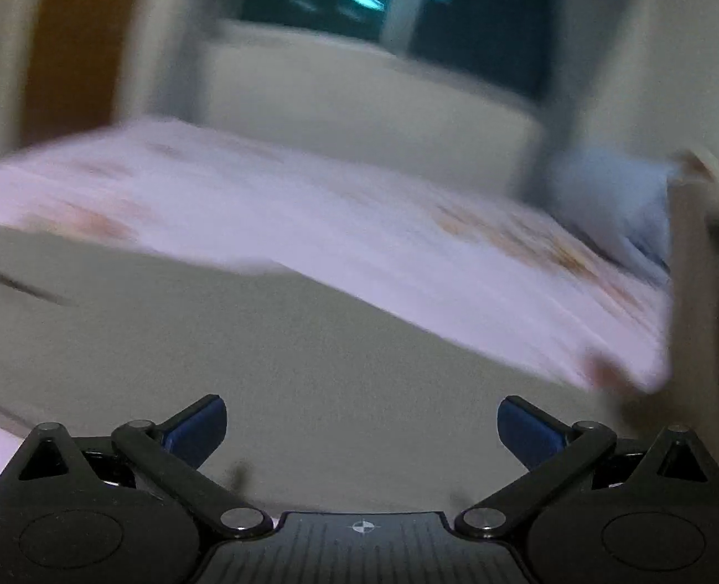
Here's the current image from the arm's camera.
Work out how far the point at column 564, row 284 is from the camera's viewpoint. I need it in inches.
25.5 in
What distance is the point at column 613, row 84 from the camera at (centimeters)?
155.3 cm
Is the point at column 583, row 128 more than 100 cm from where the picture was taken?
Yes
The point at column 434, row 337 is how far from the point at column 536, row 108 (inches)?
69.1 in
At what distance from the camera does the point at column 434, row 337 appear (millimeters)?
372 mm
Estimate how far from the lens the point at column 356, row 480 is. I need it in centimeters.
21.0 cm
